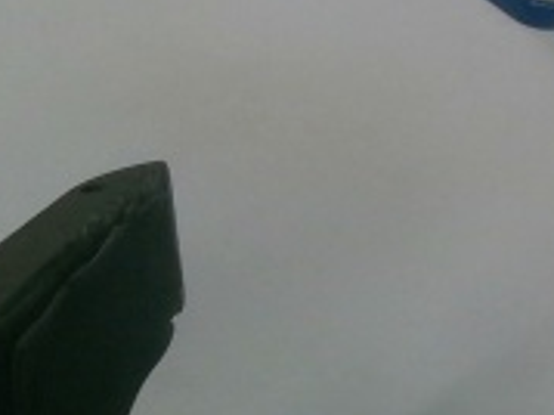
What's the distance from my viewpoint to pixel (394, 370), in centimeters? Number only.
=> 16.5
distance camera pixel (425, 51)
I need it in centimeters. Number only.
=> 25.2
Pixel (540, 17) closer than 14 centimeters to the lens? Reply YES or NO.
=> NO
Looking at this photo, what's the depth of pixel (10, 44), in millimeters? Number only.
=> 271
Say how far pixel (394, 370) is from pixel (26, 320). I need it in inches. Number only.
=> 4.4
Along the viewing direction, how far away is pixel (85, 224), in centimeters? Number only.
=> 8.3
